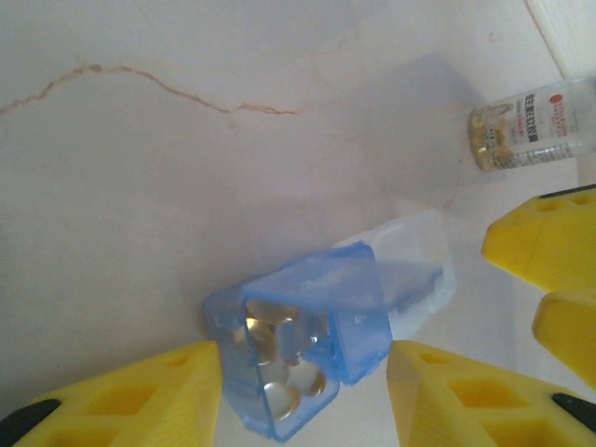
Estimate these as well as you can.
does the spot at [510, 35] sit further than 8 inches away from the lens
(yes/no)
yes
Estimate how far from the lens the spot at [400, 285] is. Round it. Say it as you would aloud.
five inches
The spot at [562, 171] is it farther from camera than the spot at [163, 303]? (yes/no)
yes
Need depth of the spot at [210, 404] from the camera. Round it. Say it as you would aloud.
three inches
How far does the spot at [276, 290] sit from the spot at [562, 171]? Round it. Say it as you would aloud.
twenty-two inches
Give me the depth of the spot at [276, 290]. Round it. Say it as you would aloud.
four inches
